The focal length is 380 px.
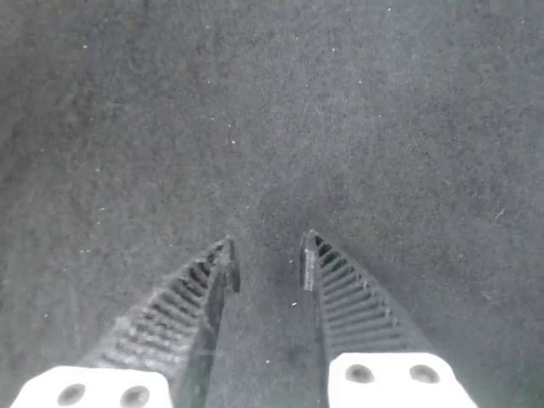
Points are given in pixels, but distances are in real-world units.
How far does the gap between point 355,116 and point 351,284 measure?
6.4 cm

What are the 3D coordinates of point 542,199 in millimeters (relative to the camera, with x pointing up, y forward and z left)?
(0, 136, -97)

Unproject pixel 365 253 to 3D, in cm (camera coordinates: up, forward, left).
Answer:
(-2.0, 13.9, -3.6)

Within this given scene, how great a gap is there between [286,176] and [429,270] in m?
0.061

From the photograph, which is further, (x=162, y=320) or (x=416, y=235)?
(x=416, y=235)

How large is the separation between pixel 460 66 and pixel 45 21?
6.04 inches

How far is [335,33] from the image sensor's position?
140mm

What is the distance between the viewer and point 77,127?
0.473ft

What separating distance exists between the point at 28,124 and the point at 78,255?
0.053m

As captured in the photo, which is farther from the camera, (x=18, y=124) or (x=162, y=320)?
(x=18, y=124)

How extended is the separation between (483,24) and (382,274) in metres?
0.096

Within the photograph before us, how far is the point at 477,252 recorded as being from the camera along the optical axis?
137 millimetres

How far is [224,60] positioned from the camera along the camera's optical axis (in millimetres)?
142

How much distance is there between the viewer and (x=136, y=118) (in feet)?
0.470

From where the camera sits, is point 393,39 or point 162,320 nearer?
point 162,320

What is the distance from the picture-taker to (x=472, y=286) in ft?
0.451

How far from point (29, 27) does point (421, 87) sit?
0.147 m

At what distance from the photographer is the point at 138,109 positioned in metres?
0.143

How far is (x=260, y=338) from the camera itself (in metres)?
0.141

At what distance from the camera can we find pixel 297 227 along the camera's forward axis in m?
0.140

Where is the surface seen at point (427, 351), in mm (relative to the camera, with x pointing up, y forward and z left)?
(-32, 82, -34)
